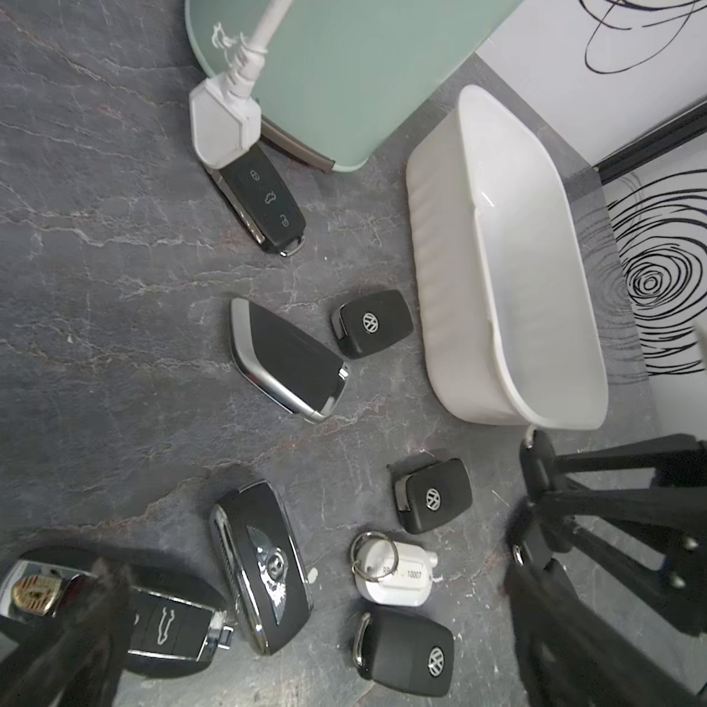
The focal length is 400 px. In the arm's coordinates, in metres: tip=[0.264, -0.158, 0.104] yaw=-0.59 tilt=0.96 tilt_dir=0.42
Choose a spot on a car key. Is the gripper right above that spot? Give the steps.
Car key: pixel (403, 646)
Where the gripper would land: (181, 540)
Error right in the image ≈ 0.115 m
Error up in the image ≈ -0.054 m
Image right, in the arm's axes = (cos(yaw), sin(yaw)) = (cos(-0.59), sin(-0.59)) = (0.831, -0.556)
Image up, in the arm's axes = (-sin(yaw), cos(yaw)) = (0.556, 0.831)
Move = error right × image right + error up × image up = 0.115 × (0.831, -0.556) + (-0.054) × (0.556, 0.831) = (0.066, -0.109) m
Target = tip + move = (0.264, -0.158) + (0.066, -0.109) = (0.330, -0.267) m
Length of the move = √(0.066² + (-0.109)²) = 0.127 m
Lined up (within 0.02 m)? 0.127 ≥ 0.02, so no
